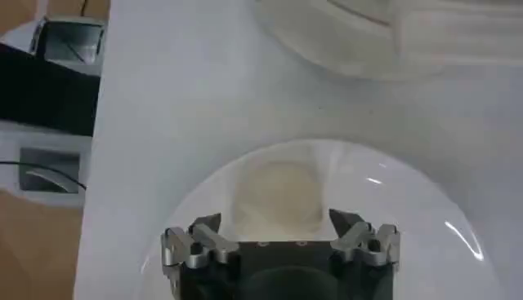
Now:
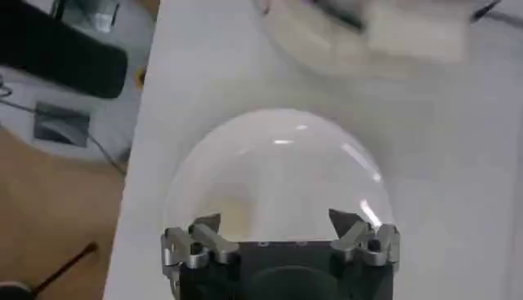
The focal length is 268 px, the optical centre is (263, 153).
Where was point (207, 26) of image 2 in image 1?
[179, 28]
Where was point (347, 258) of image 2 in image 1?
on the gripper
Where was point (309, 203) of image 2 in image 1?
hidden
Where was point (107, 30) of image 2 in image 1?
[92, 59]
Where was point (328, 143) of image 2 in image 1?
[380, 180]
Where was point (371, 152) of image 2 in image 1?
[447, 184]
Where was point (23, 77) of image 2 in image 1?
[3, 124]
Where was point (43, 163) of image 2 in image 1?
[43, 212]
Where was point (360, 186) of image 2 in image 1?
[441, 243]
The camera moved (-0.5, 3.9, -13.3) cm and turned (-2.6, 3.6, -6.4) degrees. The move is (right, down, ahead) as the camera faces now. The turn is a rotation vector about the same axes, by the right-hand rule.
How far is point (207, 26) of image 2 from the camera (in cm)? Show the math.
Match in image 1: (179, 28)
Lens distortion: small
With the camera's turn undone = (179, 28) rotated by (2.6, -3.6, 6.4) degrees = (174, 0)
Shift in x = 174 - 207 = -33 px
Pixels from centre = 174 - 263 = -89 px
Depth = (focal length × move right - pixels from centre × move ahead) / shift = (268 × (-0.5) - (-89) × (-13.3)) / (-33) = (-134 - 1183.7) / (-33) = -1317.7 / (-33) = 39.9 cm
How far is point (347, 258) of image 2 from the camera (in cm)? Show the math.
Match in image 1: it moves with the camera, so can't triangulate
Depth ≈ 12.2 cm
